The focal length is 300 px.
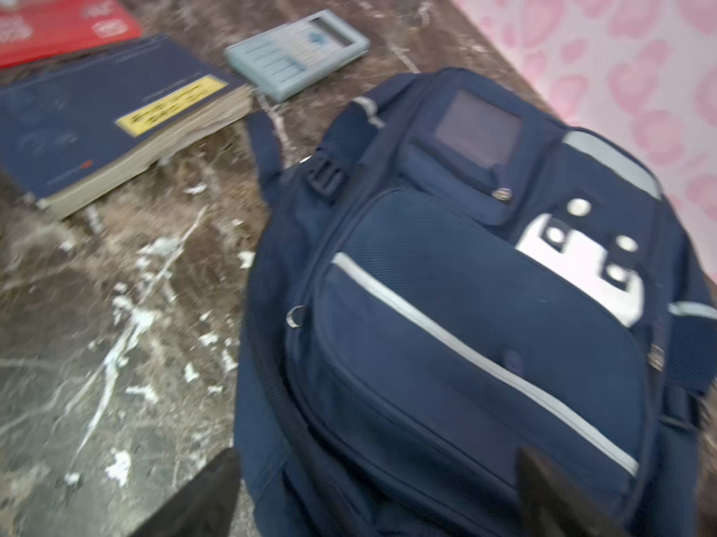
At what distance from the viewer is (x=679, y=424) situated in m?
0.218

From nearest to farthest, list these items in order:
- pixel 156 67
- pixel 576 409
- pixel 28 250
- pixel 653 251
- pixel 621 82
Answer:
pixel 576 409
pixel 28 250
pixel 653 251
pixel 156 67
pixel 621 82

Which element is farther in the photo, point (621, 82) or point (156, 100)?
point (621, 82)

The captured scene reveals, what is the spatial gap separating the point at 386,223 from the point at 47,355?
9.17 inches

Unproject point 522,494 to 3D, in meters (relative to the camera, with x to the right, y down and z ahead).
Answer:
(0.051, 0.066, 0.090)

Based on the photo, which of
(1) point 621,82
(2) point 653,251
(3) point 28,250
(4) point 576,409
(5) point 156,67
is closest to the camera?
(4) point 576,409

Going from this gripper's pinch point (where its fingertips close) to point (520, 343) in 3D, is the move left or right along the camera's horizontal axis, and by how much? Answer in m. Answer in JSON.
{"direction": "right", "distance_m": 0.108}

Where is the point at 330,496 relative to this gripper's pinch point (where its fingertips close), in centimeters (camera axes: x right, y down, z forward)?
(-1.8, 5.8, 5.9)

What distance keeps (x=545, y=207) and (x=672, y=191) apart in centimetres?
30.8

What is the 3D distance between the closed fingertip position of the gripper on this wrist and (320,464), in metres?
0.083

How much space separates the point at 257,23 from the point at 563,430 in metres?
0.511

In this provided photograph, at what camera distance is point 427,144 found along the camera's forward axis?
0.273m

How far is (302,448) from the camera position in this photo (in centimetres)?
16.1

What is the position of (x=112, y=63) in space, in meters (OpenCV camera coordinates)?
(-0.234, -0.185, 0.305)

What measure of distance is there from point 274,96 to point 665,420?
1.485 ft

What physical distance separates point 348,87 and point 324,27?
9.0cm

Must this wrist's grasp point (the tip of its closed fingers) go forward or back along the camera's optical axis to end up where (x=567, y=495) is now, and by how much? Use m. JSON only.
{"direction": "back", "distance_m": 0.021}

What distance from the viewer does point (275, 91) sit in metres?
0.329

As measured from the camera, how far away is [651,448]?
207 millimetres

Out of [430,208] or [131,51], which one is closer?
[430,208]

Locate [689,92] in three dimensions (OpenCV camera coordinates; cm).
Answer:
(42.3, -21.0, 35.8)

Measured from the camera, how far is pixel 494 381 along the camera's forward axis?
182 millimetres

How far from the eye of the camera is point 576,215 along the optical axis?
0.266 m

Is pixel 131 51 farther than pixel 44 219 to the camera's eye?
Yes

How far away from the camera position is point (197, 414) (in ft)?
0.663

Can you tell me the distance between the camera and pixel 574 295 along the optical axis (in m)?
0.228

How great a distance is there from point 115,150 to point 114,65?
0.113 meters
